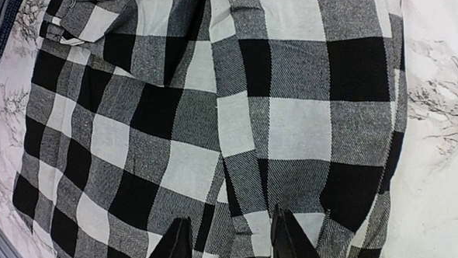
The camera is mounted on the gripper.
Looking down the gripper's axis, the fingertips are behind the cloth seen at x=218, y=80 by 4.1 inches.
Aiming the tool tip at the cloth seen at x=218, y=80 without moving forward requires 0.1 inches to the left and 0.6 inches up.
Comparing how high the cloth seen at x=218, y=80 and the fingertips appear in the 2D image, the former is higher.
